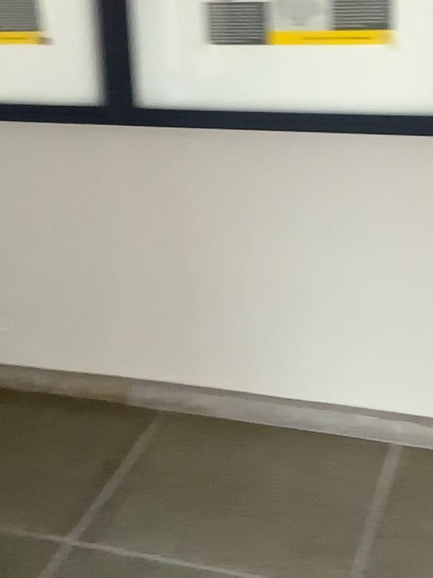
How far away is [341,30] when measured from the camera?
255 cm

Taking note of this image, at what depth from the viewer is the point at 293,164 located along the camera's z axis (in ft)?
9.07

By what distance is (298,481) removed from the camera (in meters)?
2.74

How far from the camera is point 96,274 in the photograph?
121 inches

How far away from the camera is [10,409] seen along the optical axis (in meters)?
3.14

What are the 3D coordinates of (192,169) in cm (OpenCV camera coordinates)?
(-7, -34, 286)

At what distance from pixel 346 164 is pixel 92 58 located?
0.76 m

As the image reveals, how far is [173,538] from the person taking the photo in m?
2.53

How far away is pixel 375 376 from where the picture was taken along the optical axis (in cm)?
291

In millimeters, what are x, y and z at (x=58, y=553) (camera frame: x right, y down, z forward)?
(-372, 616, 2495)

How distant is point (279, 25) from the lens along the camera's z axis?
260 cm

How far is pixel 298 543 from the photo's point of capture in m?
2.50

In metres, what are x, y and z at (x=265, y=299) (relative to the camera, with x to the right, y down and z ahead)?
(0.14, 0.03, 2.93)
